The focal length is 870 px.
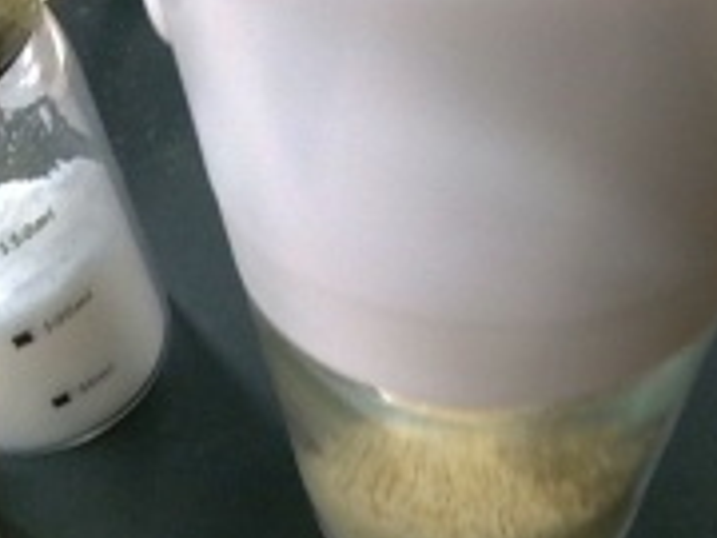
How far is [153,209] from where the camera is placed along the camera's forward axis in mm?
203

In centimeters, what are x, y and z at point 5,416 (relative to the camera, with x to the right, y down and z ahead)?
(-6.1, 2.6, 14.5)

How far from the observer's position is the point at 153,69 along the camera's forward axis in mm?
240

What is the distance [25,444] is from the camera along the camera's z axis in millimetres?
154

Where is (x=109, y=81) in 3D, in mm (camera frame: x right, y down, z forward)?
(-68, -51, 238)

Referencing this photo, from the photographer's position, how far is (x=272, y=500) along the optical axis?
6.01 inches

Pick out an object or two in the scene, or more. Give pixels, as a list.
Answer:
- shaker (487, 265)

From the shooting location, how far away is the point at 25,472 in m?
0.16

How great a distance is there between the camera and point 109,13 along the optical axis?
25.9 centimetres

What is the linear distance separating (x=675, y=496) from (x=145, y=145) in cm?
14.6

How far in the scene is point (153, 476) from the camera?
0.16m

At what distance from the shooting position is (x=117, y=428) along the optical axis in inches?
6.39
